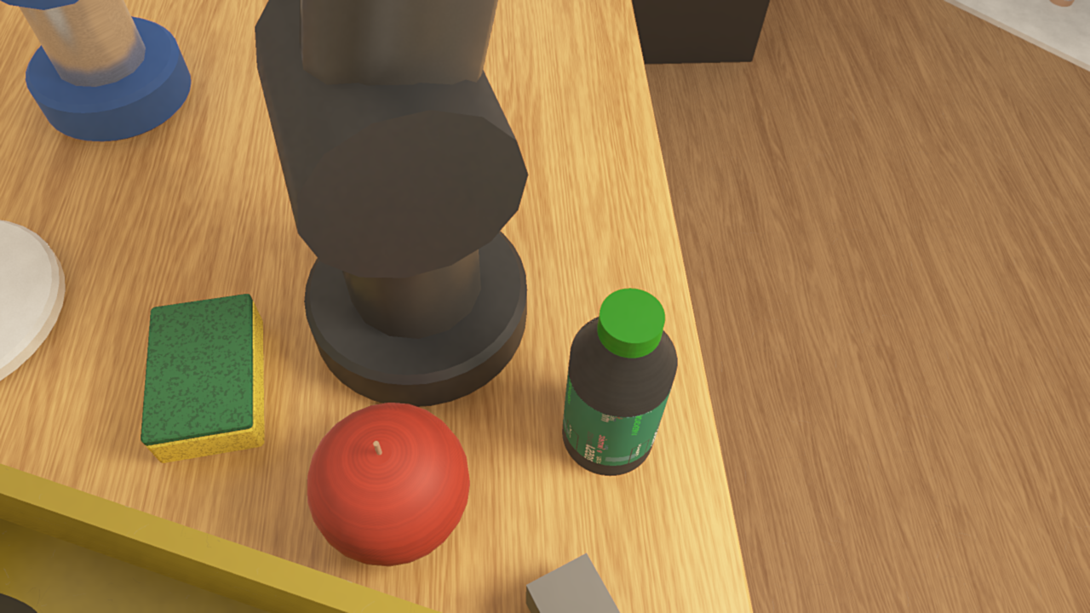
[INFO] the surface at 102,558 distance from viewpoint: 421 mm
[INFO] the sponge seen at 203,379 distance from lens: 450 mm
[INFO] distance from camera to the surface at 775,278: 1311 mm
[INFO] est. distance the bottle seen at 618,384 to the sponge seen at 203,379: 234 mm
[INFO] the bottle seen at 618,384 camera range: 380 mm
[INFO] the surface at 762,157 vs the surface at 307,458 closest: The surface at 307,458
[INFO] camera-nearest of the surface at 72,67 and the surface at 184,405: The surface at 184,405
